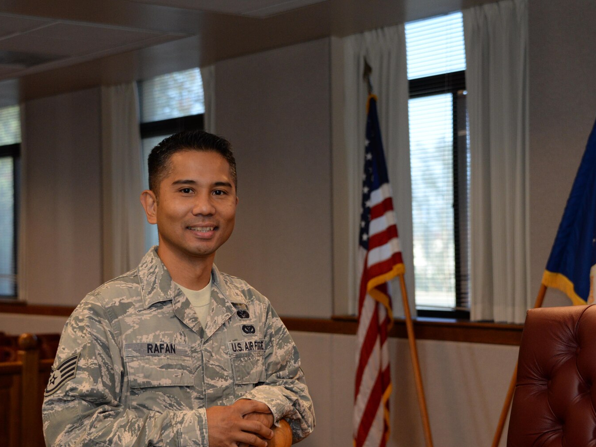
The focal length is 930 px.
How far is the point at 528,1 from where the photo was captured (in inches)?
203

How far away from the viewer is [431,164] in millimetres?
5928

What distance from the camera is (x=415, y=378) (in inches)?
214

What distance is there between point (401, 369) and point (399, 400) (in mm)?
205

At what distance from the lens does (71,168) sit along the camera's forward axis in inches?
347

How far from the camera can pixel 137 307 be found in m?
2.04

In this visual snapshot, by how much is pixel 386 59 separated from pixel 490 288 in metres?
1.64

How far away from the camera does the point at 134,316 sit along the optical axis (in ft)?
6.66

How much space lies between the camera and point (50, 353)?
6.60 metres

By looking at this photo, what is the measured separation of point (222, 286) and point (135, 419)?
0.40 m

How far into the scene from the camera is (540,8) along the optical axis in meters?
5.10

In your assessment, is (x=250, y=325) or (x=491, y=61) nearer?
(x=250, y=325)

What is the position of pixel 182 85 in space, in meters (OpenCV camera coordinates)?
(-0.95, -1.14, 7.77)

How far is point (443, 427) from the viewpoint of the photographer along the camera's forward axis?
5.50 m

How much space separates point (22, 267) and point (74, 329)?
7.74 meters

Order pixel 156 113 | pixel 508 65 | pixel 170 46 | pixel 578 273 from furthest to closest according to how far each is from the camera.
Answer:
pixel 156 113, pixel 170 46, pixel 508 65, pixel 578 273

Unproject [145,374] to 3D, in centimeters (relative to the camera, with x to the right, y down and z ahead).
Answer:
(-33, 32, 201)

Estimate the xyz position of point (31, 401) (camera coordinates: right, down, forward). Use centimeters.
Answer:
(-154, 103, 547)

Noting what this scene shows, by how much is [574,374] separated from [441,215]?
11.7ft

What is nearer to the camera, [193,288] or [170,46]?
[193,288]

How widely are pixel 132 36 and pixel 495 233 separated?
2677 millimetres

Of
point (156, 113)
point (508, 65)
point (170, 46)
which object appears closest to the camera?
point (508, 65)

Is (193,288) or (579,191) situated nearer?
(193,288)
